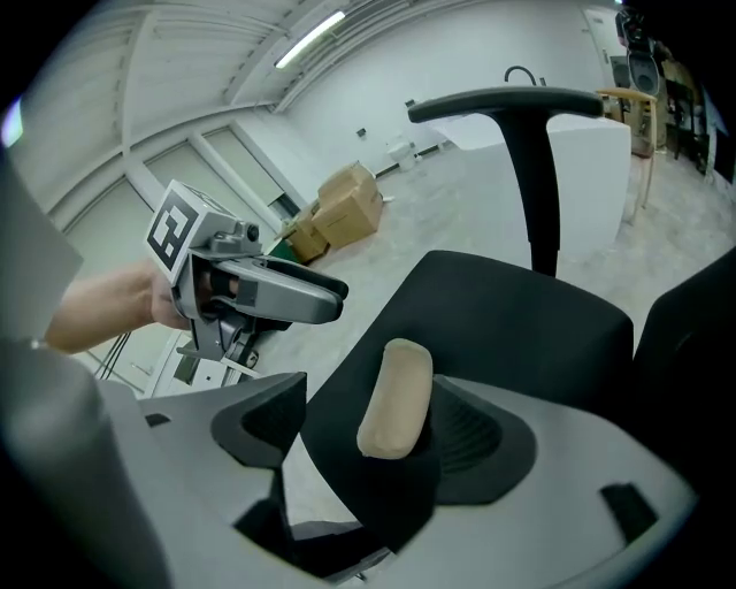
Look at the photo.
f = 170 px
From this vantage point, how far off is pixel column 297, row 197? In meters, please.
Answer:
2.828
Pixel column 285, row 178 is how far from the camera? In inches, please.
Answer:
101.2
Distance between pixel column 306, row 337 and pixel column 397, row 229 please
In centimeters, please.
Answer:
123.5
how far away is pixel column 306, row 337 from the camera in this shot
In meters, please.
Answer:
1.281
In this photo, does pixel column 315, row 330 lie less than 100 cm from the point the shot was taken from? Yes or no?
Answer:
no
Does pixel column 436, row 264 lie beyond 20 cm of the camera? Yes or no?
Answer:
yes
